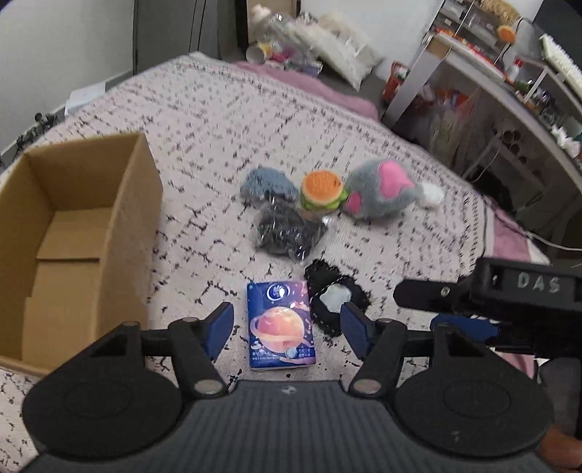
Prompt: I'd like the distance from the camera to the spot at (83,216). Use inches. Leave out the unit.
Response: 9.4

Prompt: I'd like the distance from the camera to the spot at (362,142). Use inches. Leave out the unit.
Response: 16.7

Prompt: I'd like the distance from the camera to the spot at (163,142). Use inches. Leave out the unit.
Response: 13.1

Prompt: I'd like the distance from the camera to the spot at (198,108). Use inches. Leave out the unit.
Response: 15.0

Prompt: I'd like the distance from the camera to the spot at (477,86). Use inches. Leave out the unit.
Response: 21.9

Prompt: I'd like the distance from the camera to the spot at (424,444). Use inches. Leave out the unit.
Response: 1.5

